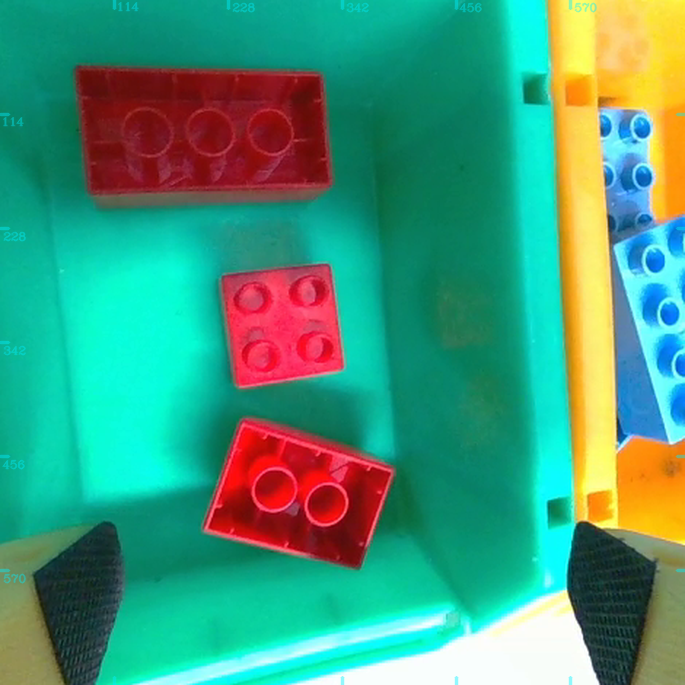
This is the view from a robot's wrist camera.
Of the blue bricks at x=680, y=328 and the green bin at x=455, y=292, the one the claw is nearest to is the green bin.
